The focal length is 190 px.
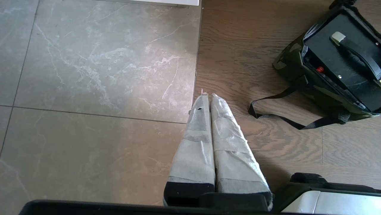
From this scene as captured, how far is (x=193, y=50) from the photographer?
677 mm

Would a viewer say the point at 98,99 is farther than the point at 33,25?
No

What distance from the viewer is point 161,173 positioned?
1.985 ft

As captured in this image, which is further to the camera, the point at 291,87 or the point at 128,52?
the point at 128,52

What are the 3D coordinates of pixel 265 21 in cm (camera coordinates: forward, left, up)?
(69.8, -27.0, 32.2)

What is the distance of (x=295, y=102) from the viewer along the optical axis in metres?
0.648

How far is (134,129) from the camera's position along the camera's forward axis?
0.627 metres

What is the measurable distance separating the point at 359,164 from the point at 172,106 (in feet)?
2.068

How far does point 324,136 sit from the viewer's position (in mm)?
630

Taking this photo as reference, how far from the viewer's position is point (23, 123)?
632 mm

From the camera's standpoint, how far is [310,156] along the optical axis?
62.0 cm

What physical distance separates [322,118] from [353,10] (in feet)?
1.040

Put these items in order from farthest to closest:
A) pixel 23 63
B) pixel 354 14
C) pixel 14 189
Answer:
pixel 23 63 → pixel 14 189 → pixel 354 14

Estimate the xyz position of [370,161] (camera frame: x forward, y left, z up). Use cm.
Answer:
(61.9, -57.8, -16.6)

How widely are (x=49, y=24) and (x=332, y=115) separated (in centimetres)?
100.2

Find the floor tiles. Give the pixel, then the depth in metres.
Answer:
(89, 75), 0.657 metres

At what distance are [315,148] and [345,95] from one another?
8.21 inches

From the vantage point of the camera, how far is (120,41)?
2.233 ft
